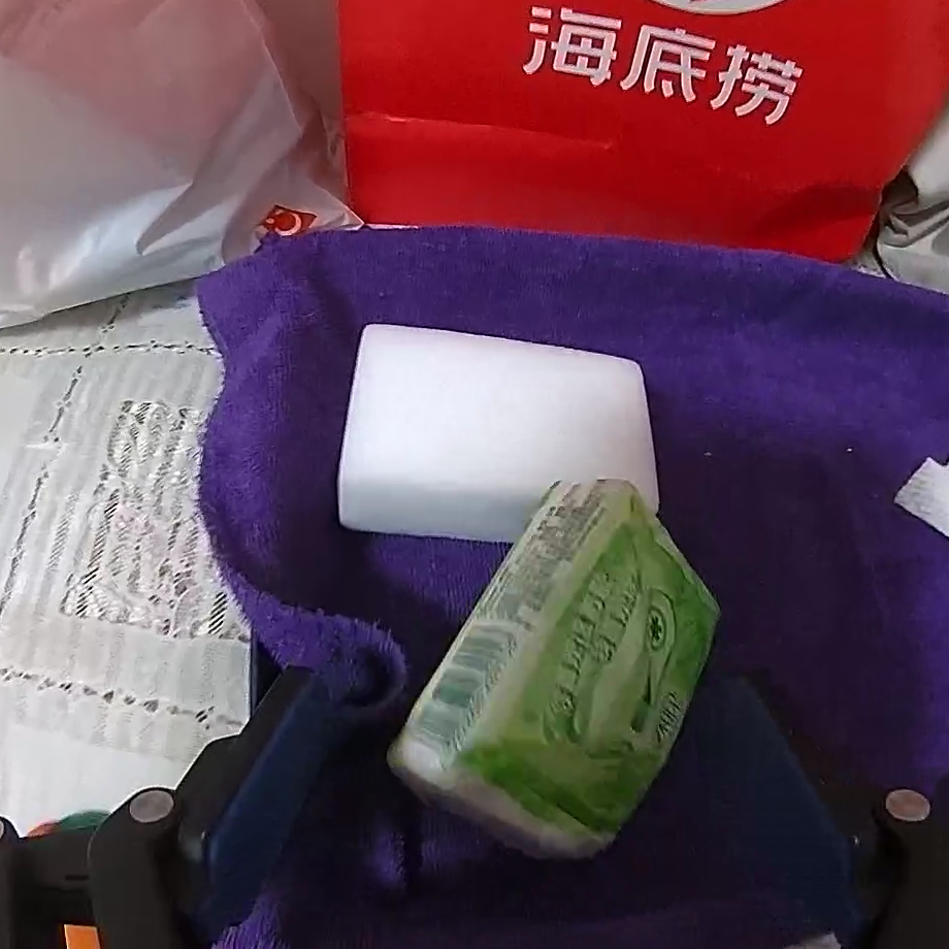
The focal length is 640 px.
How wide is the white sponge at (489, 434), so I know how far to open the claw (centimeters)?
The white sponge at (489, 434): about 5.5 centimeters.

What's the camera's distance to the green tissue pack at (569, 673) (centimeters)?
Roughly 11.9 centimeters from the viewpoint.

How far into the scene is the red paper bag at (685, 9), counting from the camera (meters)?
Somewhere near 0.154 meters.

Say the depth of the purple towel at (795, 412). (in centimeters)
About 22.1 centimeters from the camera.

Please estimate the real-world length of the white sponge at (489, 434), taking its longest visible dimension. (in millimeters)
Estimated 79 millimeters.

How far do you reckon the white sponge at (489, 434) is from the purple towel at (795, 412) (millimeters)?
Around 129 millimeters.

